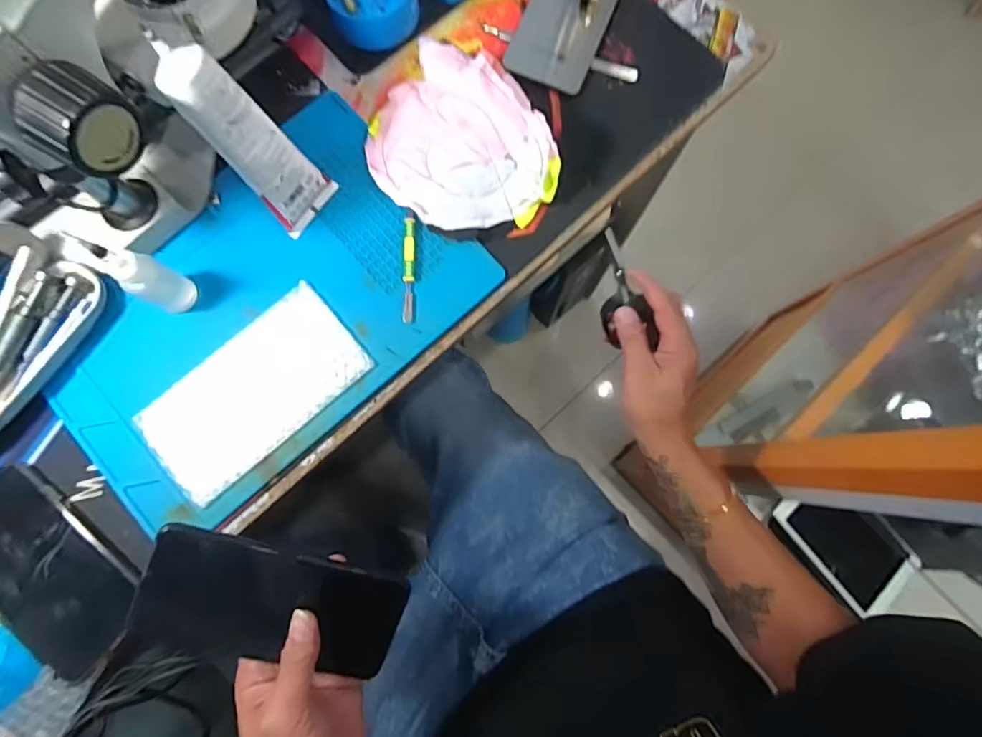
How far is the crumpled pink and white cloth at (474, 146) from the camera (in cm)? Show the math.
Edge pixels: (364, 146), (557, 146)
Physical span ≈ 15.7 cm
Span in the image = 557 - 364 = 193 px
Focal length ≈ 540 px
Depth = focal length · physical span / span in the image = 540 · 15.7 / 193 = 43.9 cm
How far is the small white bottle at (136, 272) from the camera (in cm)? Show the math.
Edge pixels: (57, 234), (196, 303)
Physical span ≈ 11.1 cm
Span in the image = √((196 - 57)² + (303 - 234)²) = 155 px
Depth = focal length · physical span / span in the image = 540 · 11.1 / 155 = 38.7 cm
